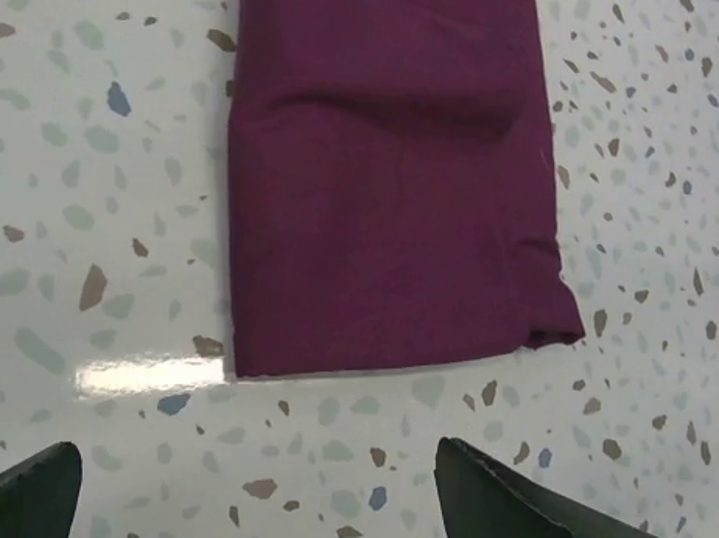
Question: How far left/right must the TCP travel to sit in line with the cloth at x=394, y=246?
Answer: 7 centimeters right

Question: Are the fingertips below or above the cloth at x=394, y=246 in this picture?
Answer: Below

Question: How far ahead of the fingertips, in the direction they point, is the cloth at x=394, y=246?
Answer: About 22 centimeters

